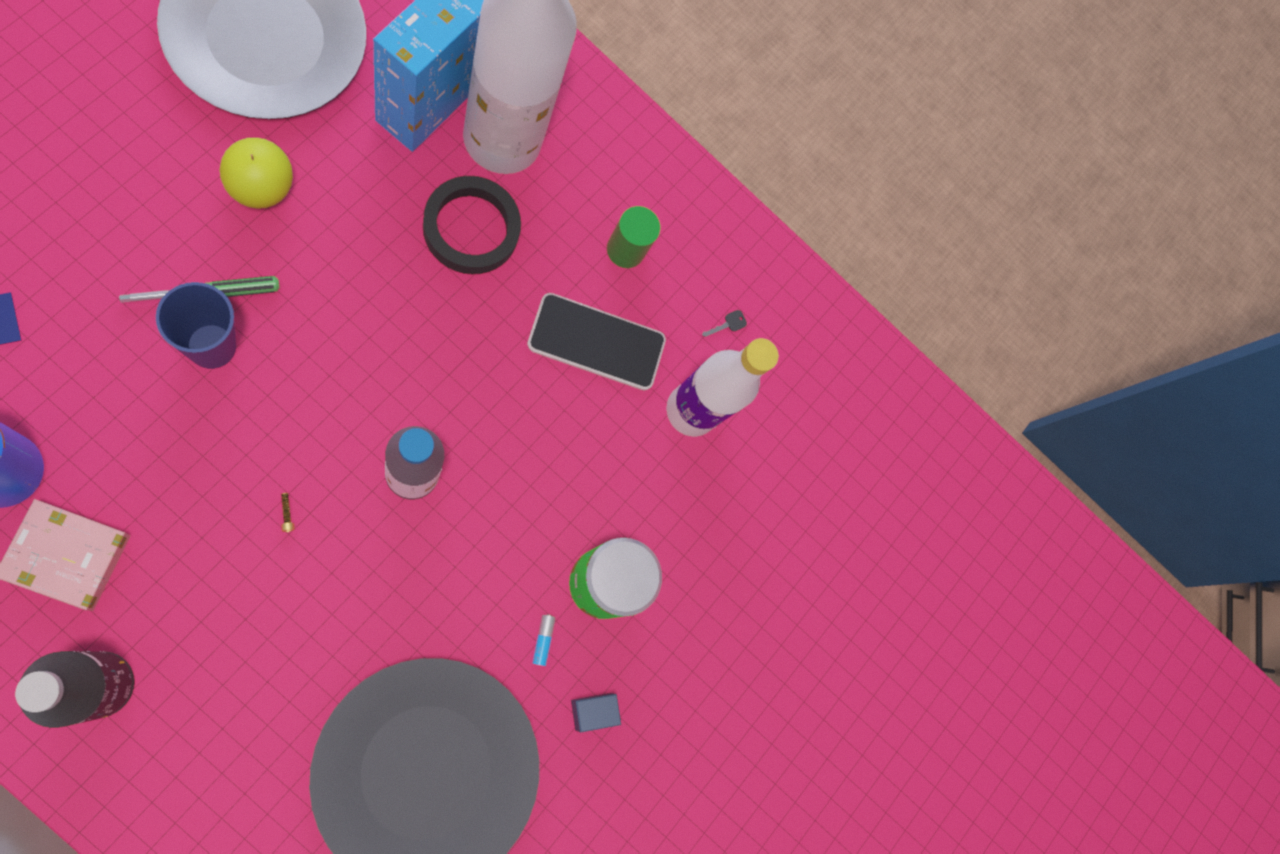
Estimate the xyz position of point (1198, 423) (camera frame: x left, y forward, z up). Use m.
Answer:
(-0.899, 1.730, 0.006)

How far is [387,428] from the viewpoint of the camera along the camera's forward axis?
3.638ft

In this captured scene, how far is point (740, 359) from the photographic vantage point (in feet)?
3.228

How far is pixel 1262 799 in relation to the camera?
1.251 metres

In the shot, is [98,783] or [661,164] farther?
[661,164]

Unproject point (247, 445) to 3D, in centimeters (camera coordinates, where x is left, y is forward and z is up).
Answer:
(39.2, 107.4, -1.8)

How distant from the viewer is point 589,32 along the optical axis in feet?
6.784

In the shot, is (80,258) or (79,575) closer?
(79,575)

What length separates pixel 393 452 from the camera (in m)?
0.978

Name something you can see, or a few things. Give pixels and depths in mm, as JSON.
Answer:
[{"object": "cylinder", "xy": [633, 237], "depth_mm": 1137}, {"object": "cup", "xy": [198, 323], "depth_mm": 1072}]

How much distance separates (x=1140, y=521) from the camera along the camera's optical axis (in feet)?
6.724

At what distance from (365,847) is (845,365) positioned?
0.719 metres

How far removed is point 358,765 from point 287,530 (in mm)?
237

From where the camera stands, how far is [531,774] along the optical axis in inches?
41.49

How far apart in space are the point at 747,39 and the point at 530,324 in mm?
1228

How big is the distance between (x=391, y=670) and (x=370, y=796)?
0.120 meters

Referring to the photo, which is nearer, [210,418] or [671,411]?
[210,418]

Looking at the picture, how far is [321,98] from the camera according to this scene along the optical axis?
1.145 meters
